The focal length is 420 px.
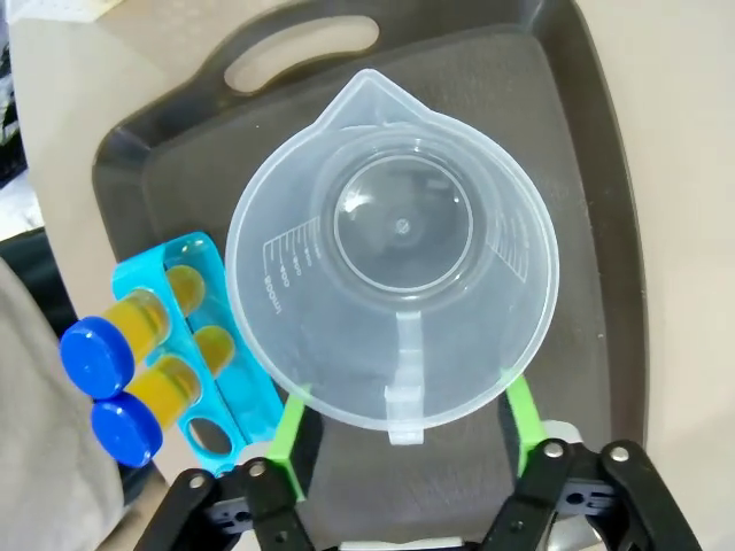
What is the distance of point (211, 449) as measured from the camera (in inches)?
8.58

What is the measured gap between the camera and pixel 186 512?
82mm

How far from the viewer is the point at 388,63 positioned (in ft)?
0.654

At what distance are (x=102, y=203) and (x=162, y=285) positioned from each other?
7.8 centimetres

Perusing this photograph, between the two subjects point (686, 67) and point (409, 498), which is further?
point (409, 498)

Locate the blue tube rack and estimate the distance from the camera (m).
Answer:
(219, 380), 0.218 m

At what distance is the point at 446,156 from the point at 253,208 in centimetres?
10.6

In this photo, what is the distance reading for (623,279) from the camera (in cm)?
20.2

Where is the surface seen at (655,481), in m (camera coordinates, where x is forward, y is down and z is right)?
(0.073, 0.046, 0.066)

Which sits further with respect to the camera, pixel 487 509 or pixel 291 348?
pixel 487 509

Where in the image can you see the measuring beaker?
[396, 230]

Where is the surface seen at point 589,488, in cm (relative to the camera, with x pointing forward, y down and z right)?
(8.2, 4.9, 5.2)

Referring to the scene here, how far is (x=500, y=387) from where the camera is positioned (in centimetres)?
11.2

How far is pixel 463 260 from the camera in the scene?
0.202 meters

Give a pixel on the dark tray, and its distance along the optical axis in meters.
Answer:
[597, 230], 0.208 meters

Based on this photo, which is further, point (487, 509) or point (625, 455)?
point (487, 509)

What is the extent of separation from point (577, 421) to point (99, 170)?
0.341 m

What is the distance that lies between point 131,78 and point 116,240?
106mm

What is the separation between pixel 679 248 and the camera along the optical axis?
0.694 feet

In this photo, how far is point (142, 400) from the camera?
0.509 feet
